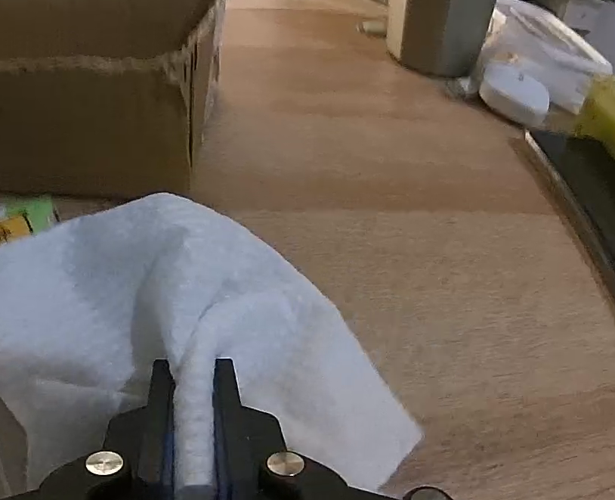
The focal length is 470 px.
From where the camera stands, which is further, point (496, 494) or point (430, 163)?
point (430, 163)

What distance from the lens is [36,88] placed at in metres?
0.13

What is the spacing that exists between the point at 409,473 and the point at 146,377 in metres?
0.08

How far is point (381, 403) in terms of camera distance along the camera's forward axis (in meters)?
0.13

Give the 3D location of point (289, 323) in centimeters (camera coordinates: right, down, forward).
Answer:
(-0.5, 2.1, 13.1)

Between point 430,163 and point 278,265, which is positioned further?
point 430,163

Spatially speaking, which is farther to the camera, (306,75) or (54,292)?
(306,75)

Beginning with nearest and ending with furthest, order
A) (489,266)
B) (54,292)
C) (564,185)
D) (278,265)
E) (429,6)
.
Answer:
(54,292)
(278,265)
(489,266)
(564,185)
(429,6)

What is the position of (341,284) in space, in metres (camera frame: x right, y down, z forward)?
(0.013, 0.013, 0.172)

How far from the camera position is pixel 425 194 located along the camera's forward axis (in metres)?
0.22

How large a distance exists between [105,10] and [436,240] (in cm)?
21.5

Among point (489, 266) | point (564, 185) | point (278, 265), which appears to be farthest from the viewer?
point (564, 185)

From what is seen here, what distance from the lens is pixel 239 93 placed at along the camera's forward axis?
262 millimetres

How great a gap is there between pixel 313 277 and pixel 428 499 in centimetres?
10.8

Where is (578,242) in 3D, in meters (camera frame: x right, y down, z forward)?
(0.141, -0.004, 0.209)

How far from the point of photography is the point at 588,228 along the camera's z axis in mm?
211

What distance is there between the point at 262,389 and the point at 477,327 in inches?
3.57

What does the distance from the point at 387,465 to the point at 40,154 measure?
167 mm

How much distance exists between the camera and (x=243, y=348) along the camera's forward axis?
11.9cm

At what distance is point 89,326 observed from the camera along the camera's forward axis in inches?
4.55

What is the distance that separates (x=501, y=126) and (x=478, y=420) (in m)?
0.20

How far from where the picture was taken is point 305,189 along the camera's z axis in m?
0.21

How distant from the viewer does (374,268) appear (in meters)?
0.18
